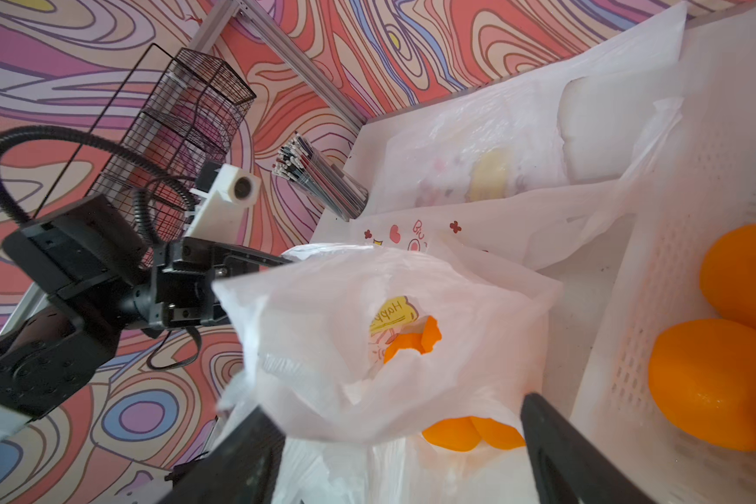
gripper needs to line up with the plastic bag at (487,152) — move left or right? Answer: right
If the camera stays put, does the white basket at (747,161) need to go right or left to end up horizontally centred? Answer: left
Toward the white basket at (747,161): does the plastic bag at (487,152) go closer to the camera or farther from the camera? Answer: closer
